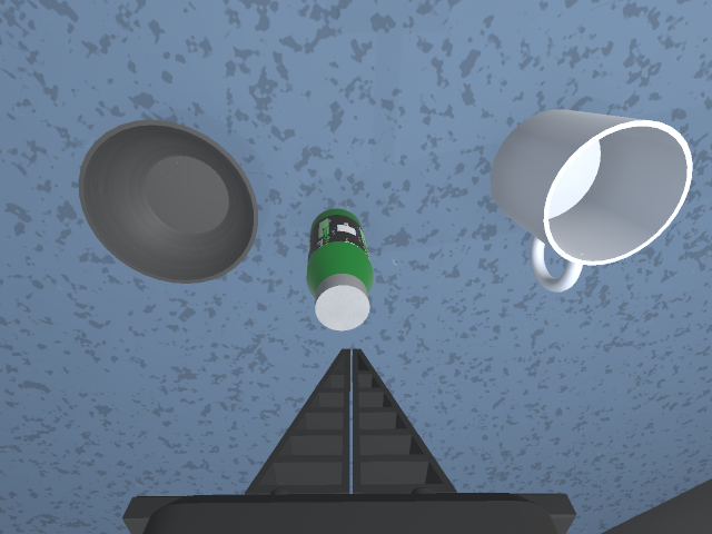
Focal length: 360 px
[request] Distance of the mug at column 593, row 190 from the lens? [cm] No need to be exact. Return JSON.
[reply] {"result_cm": 29}
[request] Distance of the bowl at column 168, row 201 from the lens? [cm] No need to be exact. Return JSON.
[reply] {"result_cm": 27}
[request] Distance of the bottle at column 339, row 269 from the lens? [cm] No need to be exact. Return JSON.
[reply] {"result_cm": 21}
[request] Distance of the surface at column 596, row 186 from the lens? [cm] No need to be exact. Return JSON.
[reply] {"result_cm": 28}
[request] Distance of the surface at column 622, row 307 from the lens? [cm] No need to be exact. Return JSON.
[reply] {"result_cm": 36}
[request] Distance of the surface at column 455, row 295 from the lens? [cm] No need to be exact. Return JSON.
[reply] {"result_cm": 33}
